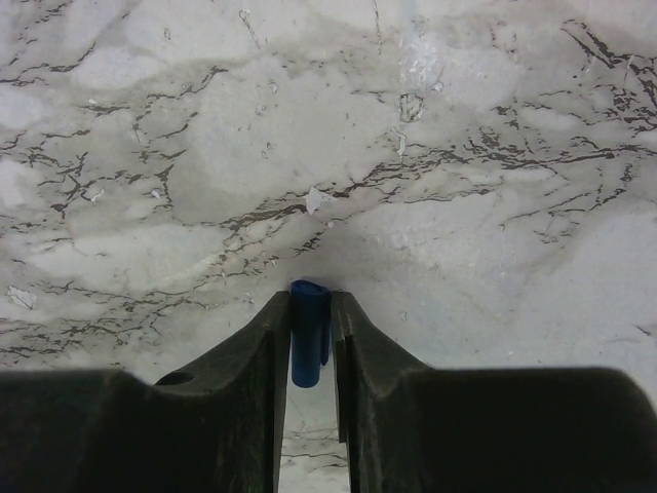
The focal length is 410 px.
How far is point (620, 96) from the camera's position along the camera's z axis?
0.125 meters

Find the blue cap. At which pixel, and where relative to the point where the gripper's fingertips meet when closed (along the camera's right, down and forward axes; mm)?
[309,329], offset (-1, 11, -2)

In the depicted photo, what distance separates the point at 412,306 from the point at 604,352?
0.255 ft

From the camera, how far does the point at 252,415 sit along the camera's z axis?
0.073 m

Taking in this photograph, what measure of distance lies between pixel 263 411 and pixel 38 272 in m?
0.121

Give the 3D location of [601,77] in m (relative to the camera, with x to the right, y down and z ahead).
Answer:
(0.084, -0.053, 0.123)

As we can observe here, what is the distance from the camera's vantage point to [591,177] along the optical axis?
13.3cm

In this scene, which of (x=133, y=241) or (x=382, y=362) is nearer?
(x=382, y=362)

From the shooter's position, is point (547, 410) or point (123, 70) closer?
point (547, 410)

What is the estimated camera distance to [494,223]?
0.458ft

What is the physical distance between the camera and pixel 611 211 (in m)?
0.137

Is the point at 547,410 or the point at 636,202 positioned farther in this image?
the point at 636,202

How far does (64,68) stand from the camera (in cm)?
12.8

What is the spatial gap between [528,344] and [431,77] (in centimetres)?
10.5

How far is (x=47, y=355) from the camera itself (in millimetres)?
165

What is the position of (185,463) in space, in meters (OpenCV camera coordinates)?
(-0.018, 0.026, 0.049)

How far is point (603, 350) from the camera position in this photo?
154 millimetres

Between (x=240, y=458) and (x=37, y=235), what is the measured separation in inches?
5.16
